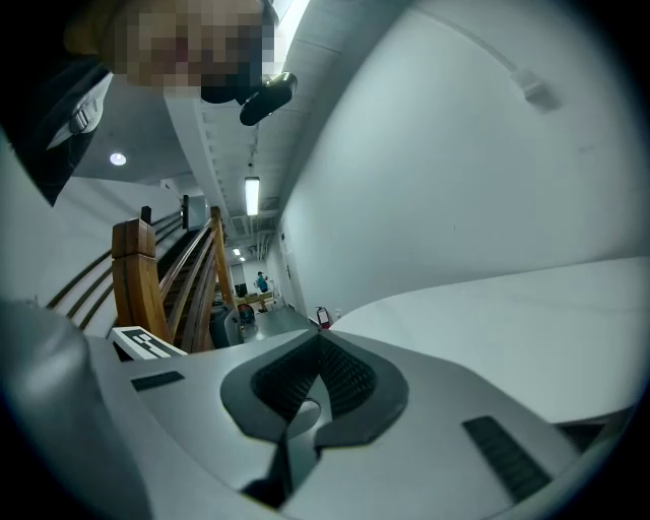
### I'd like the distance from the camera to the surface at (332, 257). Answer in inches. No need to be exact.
About 59 inches.

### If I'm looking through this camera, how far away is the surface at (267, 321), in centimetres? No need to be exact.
About 320 centimetres.

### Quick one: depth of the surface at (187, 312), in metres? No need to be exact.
About 0.91 metres.

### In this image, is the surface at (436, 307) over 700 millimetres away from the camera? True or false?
False.

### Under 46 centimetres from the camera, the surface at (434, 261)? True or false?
False.

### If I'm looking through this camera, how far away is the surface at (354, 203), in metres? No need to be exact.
About 1.04 metres.

